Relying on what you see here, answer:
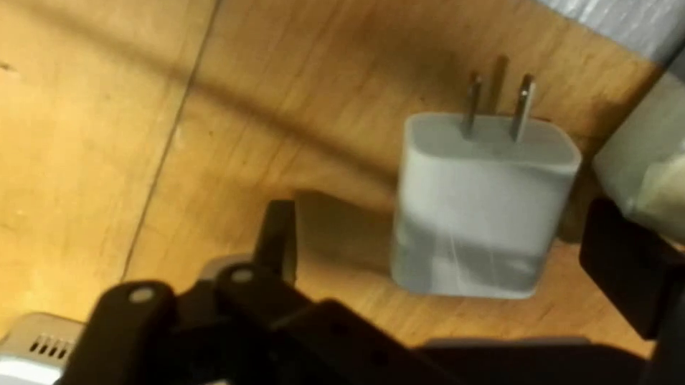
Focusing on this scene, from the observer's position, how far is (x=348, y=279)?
176 mm

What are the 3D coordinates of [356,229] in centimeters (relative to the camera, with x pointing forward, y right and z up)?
(16.5, 0.4, -1.2)

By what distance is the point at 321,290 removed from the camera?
7.07 inches

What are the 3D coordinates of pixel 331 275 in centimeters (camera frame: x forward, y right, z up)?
(17.6, -0.4, -2.8)

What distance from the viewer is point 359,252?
170 millimetres

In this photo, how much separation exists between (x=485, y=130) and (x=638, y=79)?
42 mm

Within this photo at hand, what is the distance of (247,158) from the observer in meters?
0.153

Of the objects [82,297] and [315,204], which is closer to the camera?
[315,204]

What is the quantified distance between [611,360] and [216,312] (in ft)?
0.247

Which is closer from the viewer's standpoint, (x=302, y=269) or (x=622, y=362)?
(x=622, y=362)

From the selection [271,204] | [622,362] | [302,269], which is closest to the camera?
[622,362]

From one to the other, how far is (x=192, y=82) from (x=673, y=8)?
121 millimetres

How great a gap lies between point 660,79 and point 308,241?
10.8 cm

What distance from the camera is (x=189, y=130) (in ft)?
0.488

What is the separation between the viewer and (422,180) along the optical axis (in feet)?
0.417

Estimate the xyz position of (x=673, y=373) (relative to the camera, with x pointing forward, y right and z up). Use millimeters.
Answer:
(75, 48, -26)

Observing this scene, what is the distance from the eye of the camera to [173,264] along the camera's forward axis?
6.91 inches

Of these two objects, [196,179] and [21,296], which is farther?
[21,296]

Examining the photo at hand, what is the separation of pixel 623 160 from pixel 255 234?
0.107 m

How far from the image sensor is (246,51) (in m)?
0.136

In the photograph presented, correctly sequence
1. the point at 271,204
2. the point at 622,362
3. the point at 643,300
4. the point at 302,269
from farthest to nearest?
the point at 302,269, the point at 271,204, the point at 643,300, the point at 622,362

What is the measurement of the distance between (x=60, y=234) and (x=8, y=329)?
0.180ft

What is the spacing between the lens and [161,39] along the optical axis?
0.443ft
